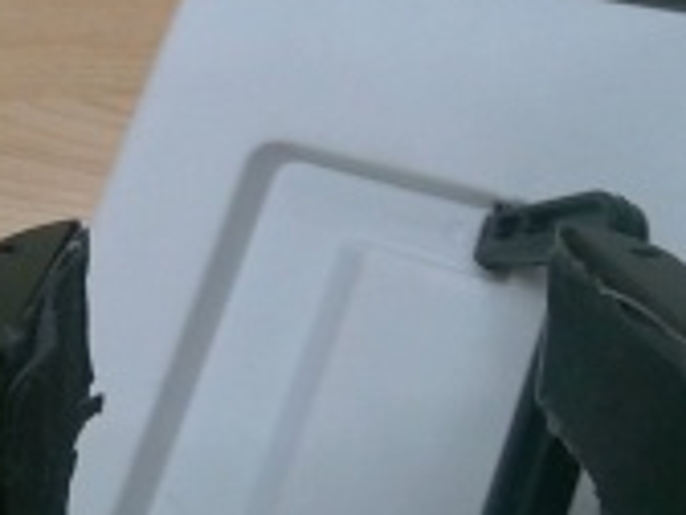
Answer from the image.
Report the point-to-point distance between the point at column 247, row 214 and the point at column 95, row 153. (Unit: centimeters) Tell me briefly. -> Somewhere around 6.5 centimeters.
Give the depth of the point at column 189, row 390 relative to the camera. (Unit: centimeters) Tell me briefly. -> 18.8 centimeters, roughly.
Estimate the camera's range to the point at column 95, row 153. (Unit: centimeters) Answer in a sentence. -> The camera is 23.4 centimeters from the point at column 95, row 153.
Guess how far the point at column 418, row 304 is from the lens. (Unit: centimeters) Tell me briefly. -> Somewhere near 17.9 centimeters.
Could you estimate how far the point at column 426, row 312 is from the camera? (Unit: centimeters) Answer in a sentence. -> The point at column 426, row 312 sits about 17.8 centimeters away.
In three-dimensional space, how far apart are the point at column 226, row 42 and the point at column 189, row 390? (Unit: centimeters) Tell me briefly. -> Around 7.9 centimeters.
